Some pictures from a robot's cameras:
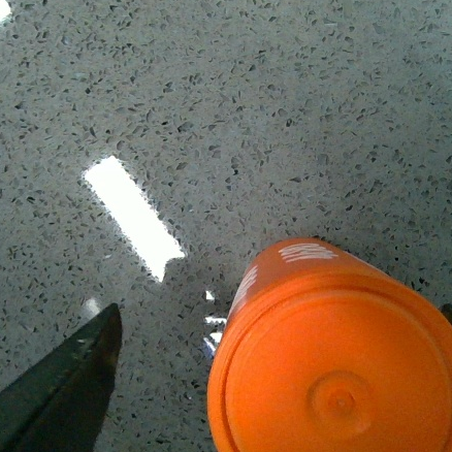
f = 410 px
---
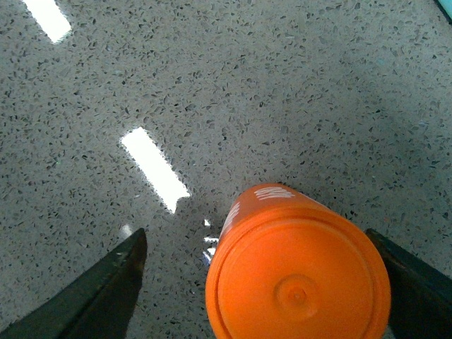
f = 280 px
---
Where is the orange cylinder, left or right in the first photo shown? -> right
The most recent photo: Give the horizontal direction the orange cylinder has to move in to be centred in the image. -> left
